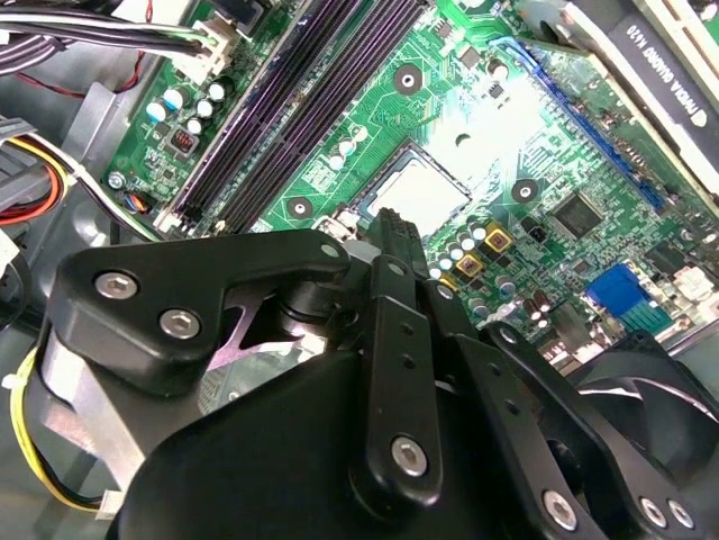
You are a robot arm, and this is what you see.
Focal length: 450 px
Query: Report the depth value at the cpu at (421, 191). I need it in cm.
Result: 20.3 centimeters
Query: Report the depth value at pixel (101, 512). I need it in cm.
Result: 20.7 centimeters
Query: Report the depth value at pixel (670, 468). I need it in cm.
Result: 15.8 centimeters
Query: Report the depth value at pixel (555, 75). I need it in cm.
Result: 15.9 centimeters
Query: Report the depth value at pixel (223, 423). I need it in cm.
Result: 6.2 centimeters
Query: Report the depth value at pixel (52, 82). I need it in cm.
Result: 19.5 centimeters
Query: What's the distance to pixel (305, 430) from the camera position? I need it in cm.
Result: 6.7 centimeters
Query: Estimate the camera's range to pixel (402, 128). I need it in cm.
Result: 19.3 centimeters
